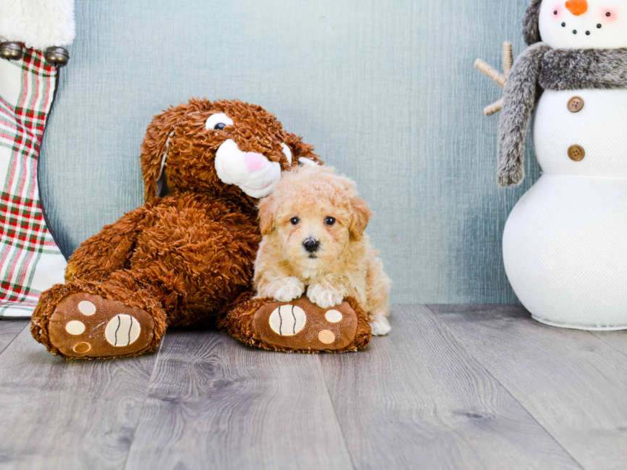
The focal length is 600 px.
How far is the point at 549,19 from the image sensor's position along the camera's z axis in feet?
3.96

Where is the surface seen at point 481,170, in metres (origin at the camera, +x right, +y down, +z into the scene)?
(0.40, -0.15, 1.41)

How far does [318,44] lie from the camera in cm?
136

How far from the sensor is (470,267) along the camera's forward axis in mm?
1433

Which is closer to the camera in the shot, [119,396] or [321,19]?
[119,396]

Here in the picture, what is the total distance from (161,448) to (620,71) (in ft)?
3.46

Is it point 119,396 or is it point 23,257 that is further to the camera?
point 23,257

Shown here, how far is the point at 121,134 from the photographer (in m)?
1.34

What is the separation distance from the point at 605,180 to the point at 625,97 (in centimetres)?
16

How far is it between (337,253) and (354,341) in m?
0.15

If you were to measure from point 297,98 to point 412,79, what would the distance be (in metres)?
0.27

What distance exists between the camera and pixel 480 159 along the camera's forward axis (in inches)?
55.6

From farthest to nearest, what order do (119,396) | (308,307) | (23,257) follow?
(23,257) → (308,307) → (119,396)

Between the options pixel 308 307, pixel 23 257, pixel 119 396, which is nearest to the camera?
pixel 119 396

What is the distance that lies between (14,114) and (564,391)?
1.21m

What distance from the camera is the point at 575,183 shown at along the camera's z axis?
1212 mm

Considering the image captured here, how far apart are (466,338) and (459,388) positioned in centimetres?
28

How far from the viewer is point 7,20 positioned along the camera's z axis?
1228 mm

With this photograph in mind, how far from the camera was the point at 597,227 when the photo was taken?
1.16 metres

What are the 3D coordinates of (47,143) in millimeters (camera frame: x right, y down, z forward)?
(-596, -204, 1338)

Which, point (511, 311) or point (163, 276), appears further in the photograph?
point (511, 311)

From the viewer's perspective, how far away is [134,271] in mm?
1088

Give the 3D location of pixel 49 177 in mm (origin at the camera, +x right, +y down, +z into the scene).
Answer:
(-593, -129, 1342)
